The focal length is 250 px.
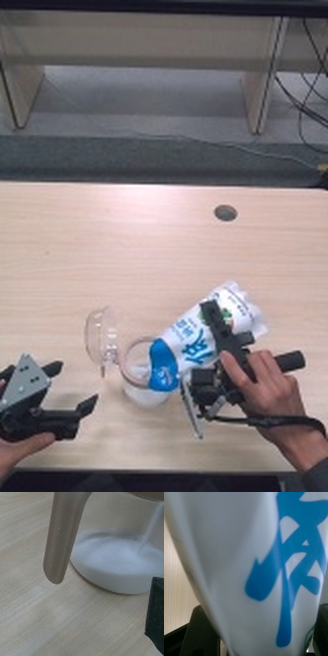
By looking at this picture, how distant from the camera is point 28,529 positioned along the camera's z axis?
0.22m

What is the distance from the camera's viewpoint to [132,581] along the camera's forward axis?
177 mm

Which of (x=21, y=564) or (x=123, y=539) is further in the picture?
(x=21, y=564)

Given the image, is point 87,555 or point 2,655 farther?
point 87,555

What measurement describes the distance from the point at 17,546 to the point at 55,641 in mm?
88

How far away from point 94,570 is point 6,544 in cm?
7.7

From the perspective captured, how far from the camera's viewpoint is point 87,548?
16.9cm

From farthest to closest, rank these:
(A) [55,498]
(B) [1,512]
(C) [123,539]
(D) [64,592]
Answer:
1. (B) [1,512]
2. (D) [64,592]
3. (C) [123,539]
4. (A) [55,498]

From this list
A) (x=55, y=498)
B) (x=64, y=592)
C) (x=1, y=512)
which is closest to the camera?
(x=55, y=498)

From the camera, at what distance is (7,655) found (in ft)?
0.46

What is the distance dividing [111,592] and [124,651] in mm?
45

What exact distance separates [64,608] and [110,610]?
0.03 meters

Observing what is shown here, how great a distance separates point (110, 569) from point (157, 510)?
0.159ft

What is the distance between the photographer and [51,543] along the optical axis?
0.447 feet

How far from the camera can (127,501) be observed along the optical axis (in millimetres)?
139

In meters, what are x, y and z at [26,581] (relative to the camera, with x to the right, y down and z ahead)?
(-0.040, 0.006, 0.178)

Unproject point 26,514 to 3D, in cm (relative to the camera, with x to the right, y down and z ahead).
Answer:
(-5.2, -5.7, 23.1)

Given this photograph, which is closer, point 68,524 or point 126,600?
point 68,524

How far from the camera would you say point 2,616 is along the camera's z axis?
0.16m

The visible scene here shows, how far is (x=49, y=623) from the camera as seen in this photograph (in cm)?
16.0

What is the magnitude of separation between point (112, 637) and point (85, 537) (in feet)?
0.22

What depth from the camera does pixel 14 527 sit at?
21.5cm

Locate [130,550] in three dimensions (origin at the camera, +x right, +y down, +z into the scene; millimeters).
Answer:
(28, -14, 159)
